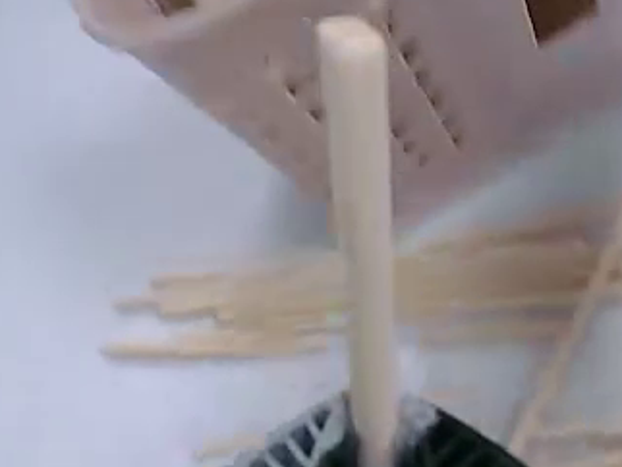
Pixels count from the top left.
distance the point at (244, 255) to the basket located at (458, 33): 14.3 centimeters
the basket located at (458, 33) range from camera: 26.6 centimeters
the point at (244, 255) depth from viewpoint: 36.7 centimeters
